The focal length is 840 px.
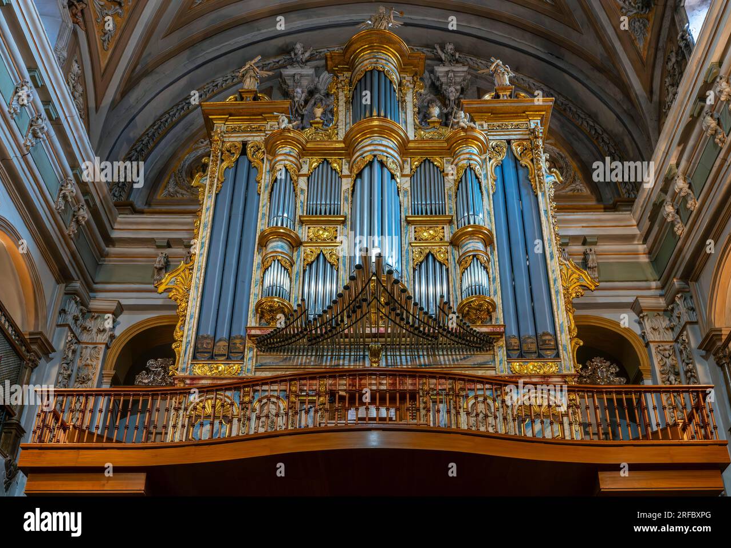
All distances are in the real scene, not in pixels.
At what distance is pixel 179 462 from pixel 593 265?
7717 mm

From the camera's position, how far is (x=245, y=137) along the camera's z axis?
12.5m

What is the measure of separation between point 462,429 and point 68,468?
3822mm

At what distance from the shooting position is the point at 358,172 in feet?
38.5

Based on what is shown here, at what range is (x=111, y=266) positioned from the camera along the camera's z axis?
13.6 meters

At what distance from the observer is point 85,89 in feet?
45.0

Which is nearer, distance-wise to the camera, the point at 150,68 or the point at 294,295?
the point at 294,295

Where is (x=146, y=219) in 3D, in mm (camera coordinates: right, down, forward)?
(-3641, -906, 13953)

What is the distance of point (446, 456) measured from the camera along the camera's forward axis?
7.91 meters

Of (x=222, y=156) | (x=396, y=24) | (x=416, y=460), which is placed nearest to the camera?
(x=416, y=460)

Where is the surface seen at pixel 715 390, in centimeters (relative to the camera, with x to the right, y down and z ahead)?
(462, 153, 1104)

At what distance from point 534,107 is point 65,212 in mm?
7070

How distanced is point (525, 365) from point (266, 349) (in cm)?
306

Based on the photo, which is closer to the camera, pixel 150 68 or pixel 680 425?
pixel 680 425

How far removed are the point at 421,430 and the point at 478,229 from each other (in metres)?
3.73

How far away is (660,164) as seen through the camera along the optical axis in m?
12.5

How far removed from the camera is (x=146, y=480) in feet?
26.8

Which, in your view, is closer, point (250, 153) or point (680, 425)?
point (680, 425)

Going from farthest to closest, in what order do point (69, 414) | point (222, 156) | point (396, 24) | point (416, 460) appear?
point (396, 24)
point (222, 156)
point (69, 414)
point (416, 460)

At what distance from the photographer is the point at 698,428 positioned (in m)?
8.27

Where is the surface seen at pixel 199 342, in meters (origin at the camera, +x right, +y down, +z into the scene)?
(-2.01, 0.82, 10.12)

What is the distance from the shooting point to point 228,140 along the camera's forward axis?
12442 millimetres

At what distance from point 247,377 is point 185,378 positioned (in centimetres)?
74
